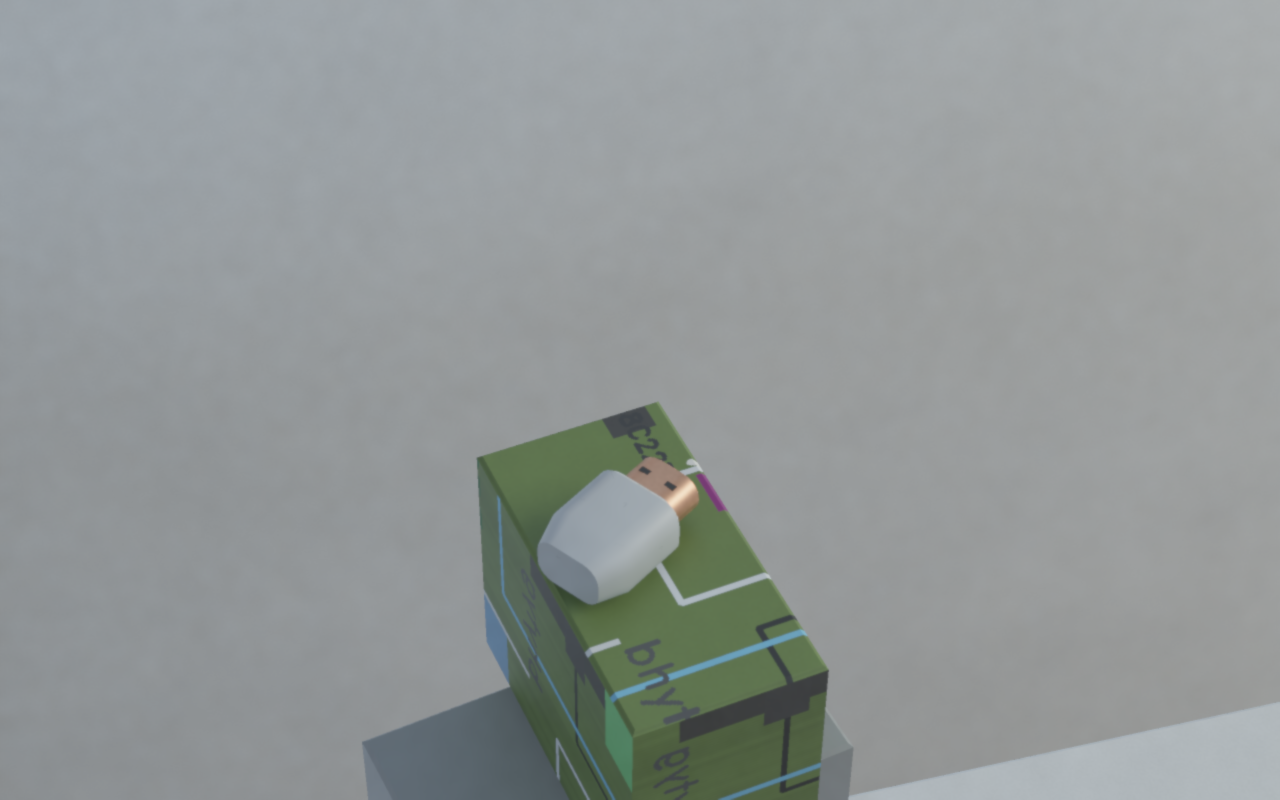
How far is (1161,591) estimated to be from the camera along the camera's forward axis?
3.418 feet

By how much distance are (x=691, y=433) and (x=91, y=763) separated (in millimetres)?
243

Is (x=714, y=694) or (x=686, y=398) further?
(x=686, y=398)

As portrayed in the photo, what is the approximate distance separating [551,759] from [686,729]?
57mm

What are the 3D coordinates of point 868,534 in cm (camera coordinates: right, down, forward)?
(8.3, 4.9, 97.1)

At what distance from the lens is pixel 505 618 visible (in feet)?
1.560

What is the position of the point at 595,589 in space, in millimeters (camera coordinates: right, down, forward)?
(-7, 30, 430)

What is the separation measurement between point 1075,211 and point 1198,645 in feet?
0.856

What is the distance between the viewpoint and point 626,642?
0.431 m

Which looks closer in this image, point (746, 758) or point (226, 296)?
point (746, 758)

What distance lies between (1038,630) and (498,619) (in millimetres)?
587

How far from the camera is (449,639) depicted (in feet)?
3.114

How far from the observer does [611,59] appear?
0.788m

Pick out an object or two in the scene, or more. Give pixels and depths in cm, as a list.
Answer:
- plug (616,530): 43.2 cm

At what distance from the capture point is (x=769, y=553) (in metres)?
0.963

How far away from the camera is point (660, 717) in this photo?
0.420 meters

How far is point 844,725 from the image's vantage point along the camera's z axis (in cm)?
104.7

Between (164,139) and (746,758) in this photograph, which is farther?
(164,139)
